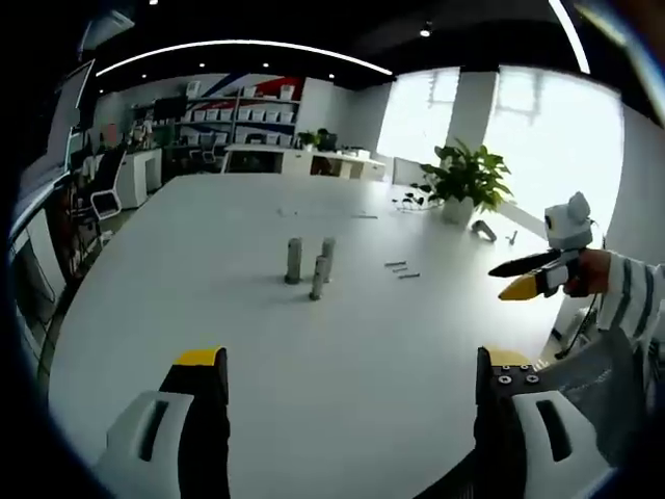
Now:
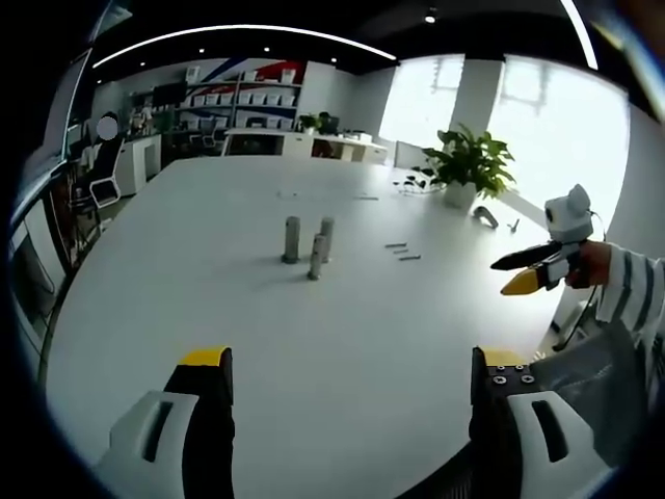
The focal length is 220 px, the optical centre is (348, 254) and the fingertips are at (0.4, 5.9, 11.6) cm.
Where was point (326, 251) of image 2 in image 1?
[328, 271]
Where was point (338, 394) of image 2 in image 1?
[339, 407]
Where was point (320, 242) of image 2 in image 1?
[322, 264]
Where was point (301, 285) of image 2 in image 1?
[303, 305]
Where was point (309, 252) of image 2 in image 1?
[311, 272]
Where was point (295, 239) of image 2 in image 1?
[297, 260]
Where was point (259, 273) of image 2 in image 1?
[260, 292]
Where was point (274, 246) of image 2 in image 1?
[276, 266]
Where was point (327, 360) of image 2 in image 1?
[329, 376]
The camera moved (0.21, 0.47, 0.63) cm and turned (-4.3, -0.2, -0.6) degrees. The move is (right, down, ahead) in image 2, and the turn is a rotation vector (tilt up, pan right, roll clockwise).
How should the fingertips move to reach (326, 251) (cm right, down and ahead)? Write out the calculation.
Same point in image 1: (328, 271)
Lens distortion: small
Without the rotation = (328, 271) rotated by (4.3, 0.2, 0.6) degrees = (329, 254)
Disparity in x = 329 - 326 = 3 px, too small to triangulate
Estimated depth ~ 31.9 cm
Right of the camera = (x - centre x) * depth / focal length = (326 - 348) * 31.9 / 220 = -3.2 cm
Down from the camera = (y - centre y) * depth / focal length = (251 - 254) * 31.9 / 220 = -0.4 cm
Offset = (right, down, depth) - fingertips = (-3.2, -0.4, 31.9) - (0.4, 5.9, 11.6) = (-3.6, -6.3, 20.3) cm
Would the fingertips close on that exact spot? no
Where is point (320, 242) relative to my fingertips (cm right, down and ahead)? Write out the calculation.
Same point in image 1: (322, 264)
Lens distortion: small
Without the rotation = (322, 264) rotated by (4.3, 0.2, 0.6) degrees = (323, 247)
Disparity in y = 247 - 242 = 5 px, too small to triangulate
Estimated depth ~ 26.0 cm
Right of the camera = (x - centre x) * depth / focal length = (320 - 348) * 26.0 / 220 = -3.3 cm
Down from the camera = (y - centre y) * depth / focal length = (242 - 254) * 26.0 / 220 = -1.4 cm
Offset = (right, down, depth) - fingertips = (-3.3, -1.4, 26.0) - (0.4, 5.9, 11.6) = (-3.7, -7.3, 14.4) cm
Would the fingertips close on that exact spot? no
